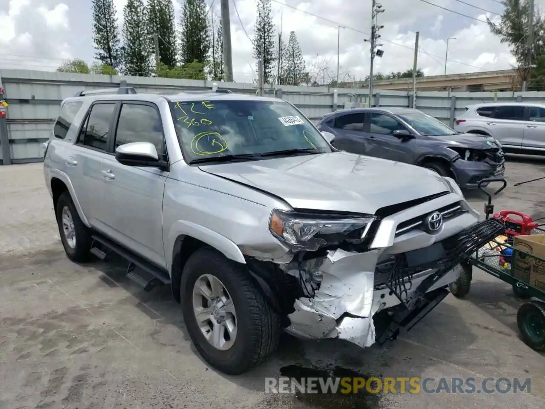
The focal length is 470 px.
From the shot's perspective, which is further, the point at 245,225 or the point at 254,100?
the point at 254,100

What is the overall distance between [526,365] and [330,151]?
2295mm

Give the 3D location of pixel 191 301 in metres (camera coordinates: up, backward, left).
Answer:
(-0.68, -3.28, 0.57)

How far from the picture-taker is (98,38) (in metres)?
41.3

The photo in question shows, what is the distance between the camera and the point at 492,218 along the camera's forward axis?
4016 millimetres

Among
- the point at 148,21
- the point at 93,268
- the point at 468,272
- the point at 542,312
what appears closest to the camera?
the point at 542,312

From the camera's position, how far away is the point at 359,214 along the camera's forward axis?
271 centimetres

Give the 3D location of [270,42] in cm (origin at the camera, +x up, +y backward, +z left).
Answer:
(1449, -4203, 21)

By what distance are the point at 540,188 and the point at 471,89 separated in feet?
199

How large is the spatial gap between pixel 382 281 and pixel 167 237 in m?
1.54

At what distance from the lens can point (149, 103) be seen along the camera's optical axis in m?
4.03

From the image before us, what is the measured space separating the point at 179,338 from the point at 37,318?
1378 millimetres

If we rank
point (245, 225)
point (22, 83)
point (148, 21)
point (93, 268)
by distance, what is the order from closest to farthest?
point (245, 225) → point (93, 268) → point (22, 83) → point (148, 21)

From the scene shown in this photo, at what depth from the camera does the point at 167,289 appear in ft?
15.5

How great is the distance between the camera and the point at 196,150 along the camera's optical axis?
357 cm

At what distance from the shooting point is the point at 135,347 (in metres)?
3.57

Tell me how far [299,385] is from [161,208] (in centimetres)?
157

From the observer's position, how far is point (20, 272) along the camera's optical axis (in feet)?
17.1

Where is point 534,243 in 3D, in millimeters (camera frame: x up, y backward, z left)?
(-302, -3600, -2008)

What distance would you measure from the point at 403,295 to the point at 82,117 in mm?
3870

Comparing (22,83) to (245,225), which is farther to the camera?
(22,83)

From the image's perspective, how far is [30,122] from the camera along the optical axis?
13.9m

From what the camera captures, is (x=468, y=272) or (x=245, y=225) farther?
(x=468, y=272)
